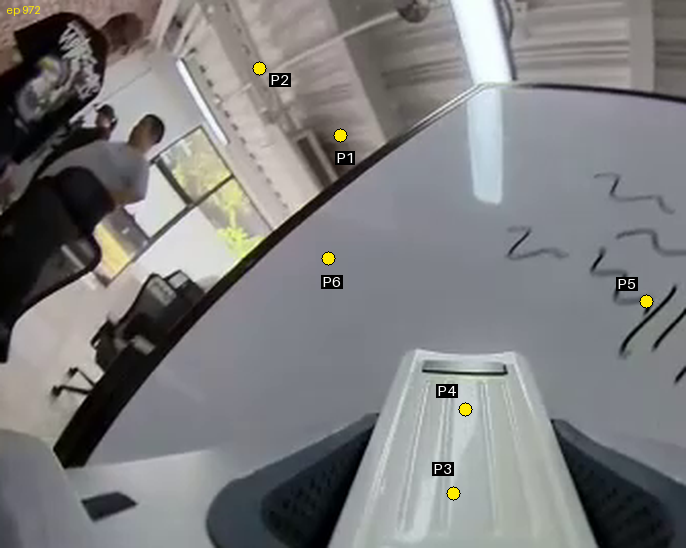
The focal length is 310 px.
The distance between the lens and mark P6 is 24.1 centimeters.
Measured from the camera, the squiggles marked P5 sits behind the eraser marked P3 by 3.6 centimeters.
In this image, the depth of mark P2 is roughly 276.7 centimeters.
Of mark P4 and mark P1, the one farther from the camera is mark P1.
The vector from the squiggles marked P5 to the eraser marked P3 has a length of 13.3 centimeters.
